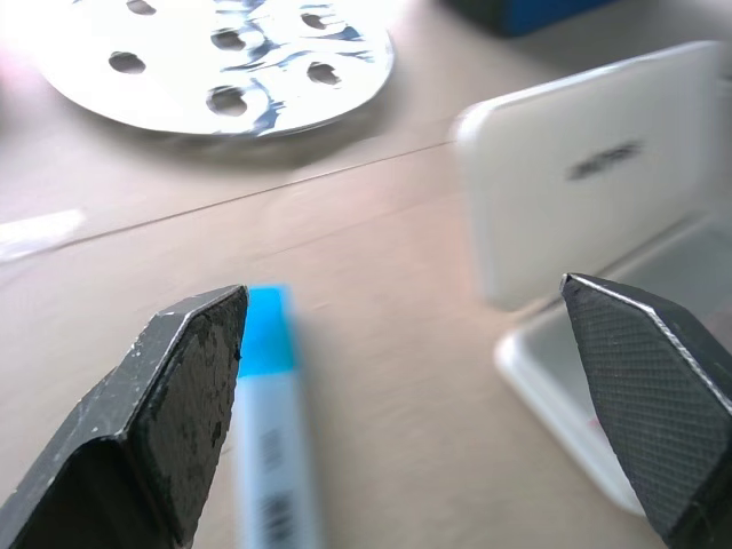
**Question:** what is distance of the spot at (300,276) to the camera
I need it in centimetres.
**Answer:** I'd estimate 18.5 centimetres.

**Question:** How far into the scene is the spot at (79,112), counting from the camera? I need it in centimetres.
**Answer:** I'd estimate 22.5 centimetres.

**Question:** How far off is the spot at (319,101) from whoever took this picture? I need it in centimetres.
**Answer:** About 24.3 centimetres.

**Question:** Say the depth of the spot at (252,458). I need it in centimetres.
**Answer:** 13.0 centimetres from the camera.

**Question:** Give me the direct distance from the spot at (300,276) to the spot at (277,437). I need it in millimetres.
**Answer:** I get 70 millimetres.

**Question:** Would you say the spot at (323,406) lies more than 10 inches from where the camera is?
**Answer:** No

